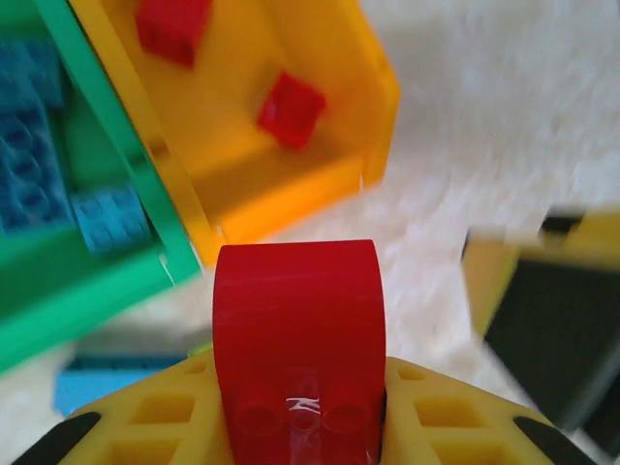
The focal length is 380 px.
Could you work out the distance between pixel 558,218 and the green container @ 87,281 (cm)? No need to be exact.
24 cm
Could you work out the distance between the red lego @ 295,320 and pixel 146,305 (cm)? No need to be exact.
18 cm
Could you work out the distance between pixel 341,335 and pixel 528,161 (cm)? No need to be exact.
31 cm
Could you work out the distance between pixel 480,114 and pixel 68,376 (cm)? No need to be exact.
32 cm
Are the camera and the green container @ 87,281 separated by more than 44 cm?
No
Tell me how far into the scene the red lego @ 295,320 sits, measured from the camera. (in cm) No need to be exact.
7 cm
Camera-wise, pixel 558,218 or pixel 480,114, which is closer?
Pixel 558,218
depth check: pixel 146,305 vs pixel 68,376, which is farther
Pixel 146,305
